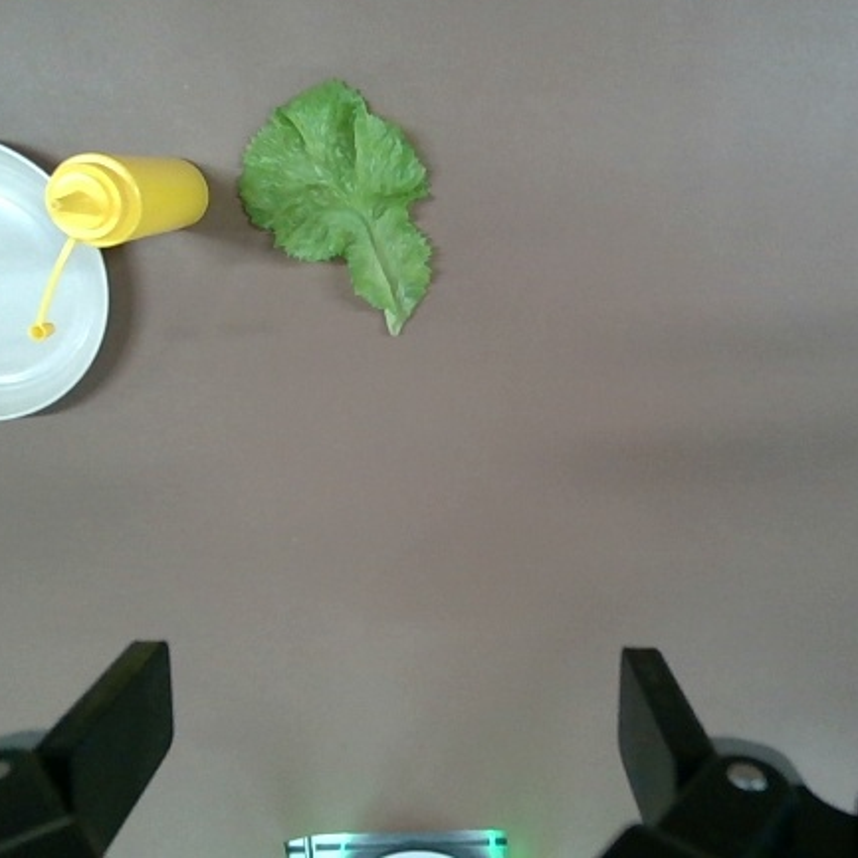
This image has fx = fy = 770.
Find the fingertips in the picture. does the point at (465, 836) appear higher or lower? lower
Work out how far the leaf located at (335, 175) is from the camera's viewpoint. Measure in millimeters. 513 mm
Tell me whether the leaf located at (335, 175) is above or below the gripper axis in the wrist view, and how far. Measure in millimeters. up 159 mm
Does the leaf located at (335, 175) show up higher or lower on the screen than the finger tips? higher
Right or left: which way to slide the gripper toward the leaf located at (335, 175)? left
